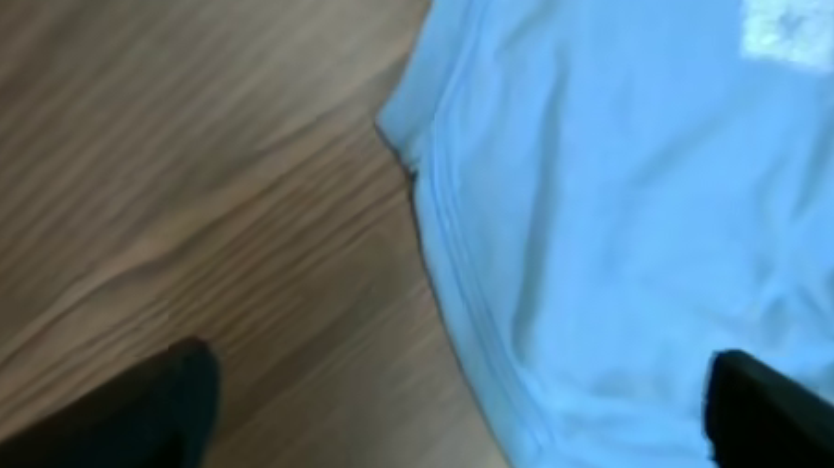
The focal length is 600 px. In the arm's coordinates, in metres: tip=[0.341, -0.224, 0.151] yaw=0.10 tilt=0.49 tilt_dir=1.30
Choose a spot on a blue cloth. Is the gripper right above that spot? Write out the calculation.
Blue cloth: at (720, 126)
Going straight down, the gripper lands at: (391, 240)
Error right in the picture ~ 0.151 m
Error up in the picture ~ 0.050 m
Picture right, in the arm's axes = (cos(yaw), sin(yaw)) = (cos(0.10), sin(0.10)) = (0.995, 0.100)
Picture up, in the arm's axes = (-sin(yaw), cos(yaw)) = (-0.100, 0.995)
Move = error right * picture right + error up * picture up = 0.151 * (0.995, 0.100) + 0.050 * (-0.100, 0.995) = (0.145, 0.065) m
Target = tip + move = (0.341, -0.224) + (0.145, 0.065) = (0.486, -0.159) m
Distance to move = sqrt(0.145**2 + 0.065**2) = 0.159 m
Lined up (within 0.02 m)? 0.159 >= 0.02, so no
